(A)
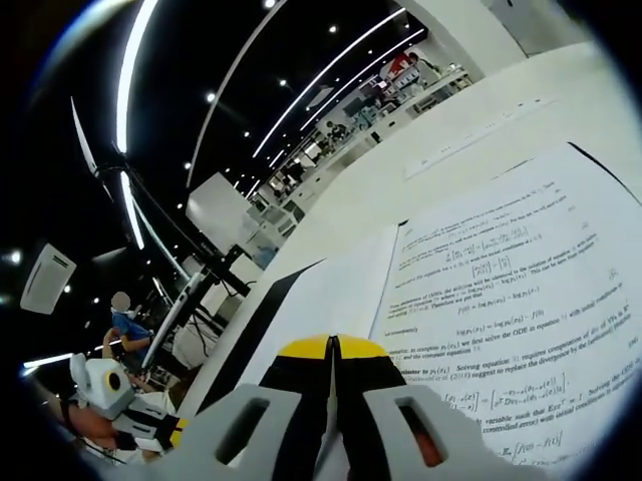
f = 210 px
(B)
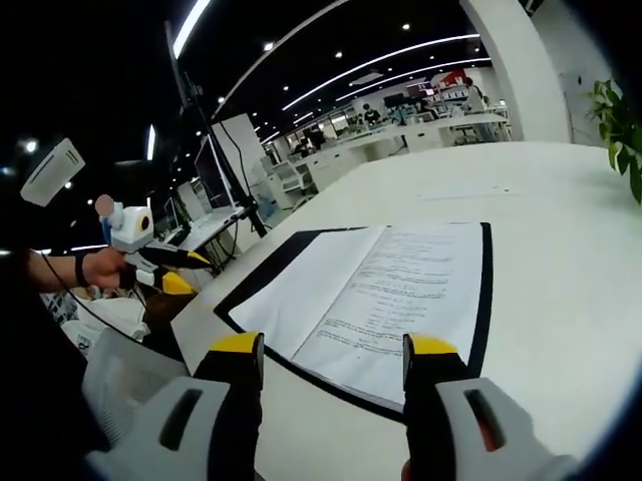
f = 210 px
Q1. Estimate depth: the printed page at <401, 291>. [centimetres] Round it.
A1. Approximately 25 cm

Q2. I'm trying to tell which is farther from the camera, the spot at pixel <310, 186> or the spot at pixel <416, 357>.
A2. The spot at pixel <310, 186>

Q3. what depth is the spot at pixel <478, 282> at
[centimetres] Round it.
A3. Approximately 21 cm

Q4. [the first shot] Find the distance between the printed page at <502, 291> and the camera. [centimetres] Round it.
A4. Approximately 8 cm

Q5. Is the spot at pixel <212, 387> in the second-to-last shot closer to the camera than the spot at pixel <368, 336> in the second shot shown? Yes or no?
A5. No

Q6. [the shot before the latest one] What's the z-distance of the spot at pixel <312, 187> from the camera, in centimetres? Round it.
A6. Approximately 260 cm

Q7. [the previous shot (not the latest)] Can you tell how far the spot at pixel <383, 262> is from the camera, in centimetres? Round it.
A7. Approximately 18 cm

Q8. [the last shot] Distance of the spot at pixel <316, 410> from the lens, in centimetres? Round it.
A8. Approximately 17 cm

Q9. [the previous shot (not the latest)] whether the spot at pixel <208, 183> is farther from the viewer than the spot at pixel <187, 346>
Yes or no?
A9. Yes

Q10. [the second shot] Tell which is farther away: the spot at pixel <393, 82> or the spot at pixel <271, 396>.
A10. The spot at pixel <393, 82>

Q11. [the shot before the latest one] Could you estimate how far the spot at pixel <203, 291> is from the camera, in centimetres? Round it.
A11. Approximately 42 cm

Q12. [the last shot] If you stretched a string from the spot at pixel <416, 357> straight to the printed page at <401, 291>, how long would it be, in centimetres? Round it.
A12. Approximately 18 cm

